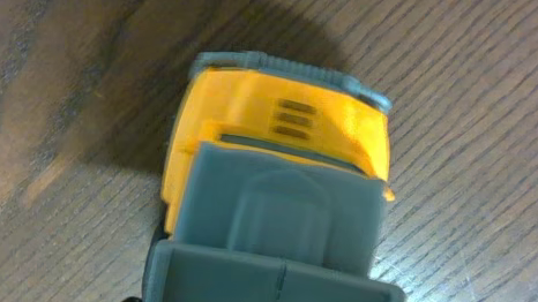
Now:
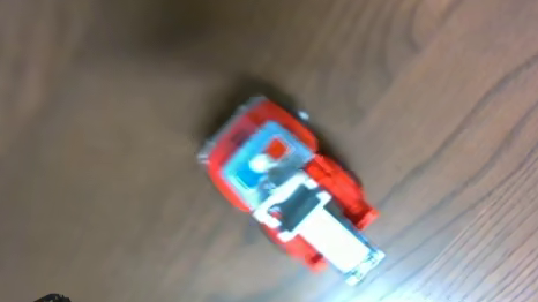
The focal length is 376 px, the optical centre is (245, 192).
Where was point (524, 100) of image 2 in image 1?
out of view
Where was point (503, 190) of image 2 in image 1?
out of view
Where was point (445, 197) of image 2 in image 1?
out of view
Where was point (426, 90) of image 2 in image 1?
out of view
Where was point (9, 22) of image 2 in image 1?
out of view
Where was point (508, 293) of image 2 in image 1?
out of view
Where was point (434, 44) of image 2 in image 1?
out of view
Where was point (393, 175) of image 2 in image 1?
out of view
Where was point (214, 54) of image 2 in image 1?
out of view
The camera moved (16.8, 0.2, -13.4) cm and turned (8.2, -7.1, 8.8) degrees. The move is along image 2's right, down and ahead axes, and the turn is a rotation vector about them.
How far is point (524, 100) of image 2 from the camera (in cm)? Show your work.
Match in image 1: out of view, so can't triangulate
Depth by eye ≈ 22.9 cm
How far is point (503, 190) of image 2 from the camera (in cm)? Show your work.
Match in image 1: out of view, so can't triangulate
Depth by eye ≈ 23.6 cm
